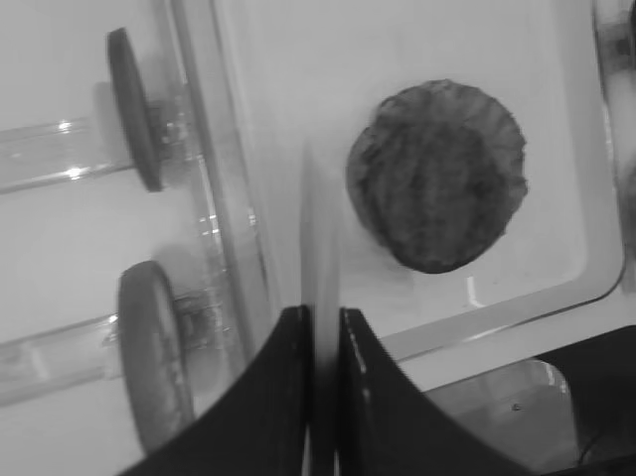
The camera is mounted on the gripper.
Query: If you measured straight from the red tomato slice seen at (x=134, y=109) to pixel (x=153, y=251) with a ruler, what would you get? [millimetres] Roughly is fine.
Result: 105
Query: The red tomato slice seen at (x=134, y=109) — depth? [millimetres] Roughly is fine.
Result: 224
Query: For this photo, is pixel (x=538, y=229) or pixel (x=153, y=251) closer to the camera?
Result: pixel (x=153, y=251)
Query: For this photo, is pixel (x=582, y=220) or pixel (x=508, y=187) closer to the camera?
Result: pixel (x=508, y=187)
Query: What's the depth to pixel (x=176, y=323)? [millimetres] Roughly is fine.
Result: 260
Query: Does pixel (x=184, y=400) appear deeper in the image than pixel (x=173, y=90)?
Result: no
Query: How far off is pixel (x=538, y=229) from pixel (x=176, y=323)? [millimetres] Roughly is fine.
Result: 256
